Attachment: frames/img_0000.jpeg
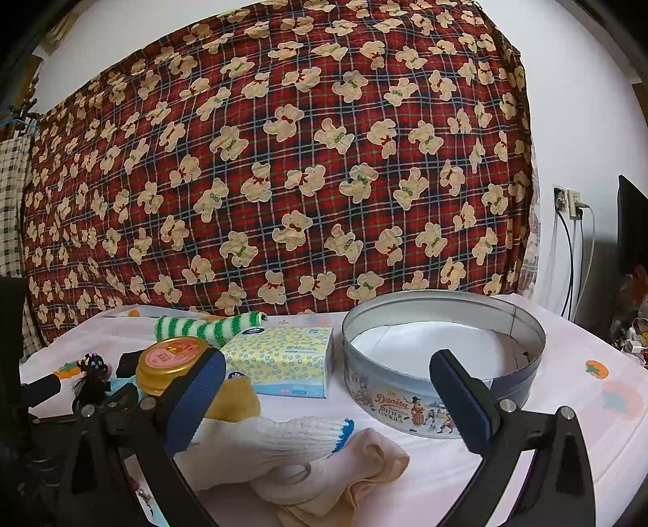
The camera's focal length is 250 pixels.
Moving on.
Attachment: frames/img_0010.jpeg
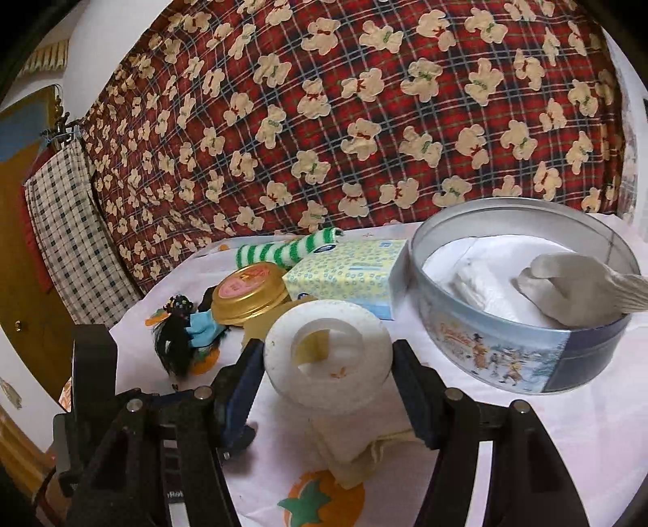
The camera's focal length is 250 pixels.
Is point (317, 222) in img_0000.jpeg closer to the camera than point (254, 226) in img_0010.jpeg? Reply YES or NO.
YES
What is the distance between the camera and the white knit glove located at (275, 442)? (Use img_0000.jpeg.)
13.1 centimeters
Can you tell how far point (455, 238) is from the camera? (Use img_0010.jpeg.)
31.9 centimeters
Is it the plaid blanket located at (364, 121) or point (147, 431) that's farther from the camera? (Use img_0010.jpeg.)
the plaid blanket located at (364, 121)
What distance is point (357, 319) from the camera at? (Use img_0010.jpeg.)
12.4 centimeters
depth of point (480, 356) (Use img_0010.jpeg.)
15.2 centimeters
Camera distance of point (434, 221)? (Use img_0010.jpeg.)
28.5 centimeters
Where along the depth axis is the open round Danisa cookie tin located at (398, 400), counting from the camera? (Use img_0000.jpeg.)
19.7 centimeters
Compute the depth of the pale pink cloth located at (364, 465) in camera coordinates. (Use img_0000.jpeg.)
14.2 centimeters
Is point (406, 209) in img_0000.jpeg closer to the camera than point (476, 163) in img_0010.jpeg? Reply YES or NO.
NO
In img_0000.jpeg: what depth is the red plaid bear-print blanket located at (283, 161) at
41.6 centimeters
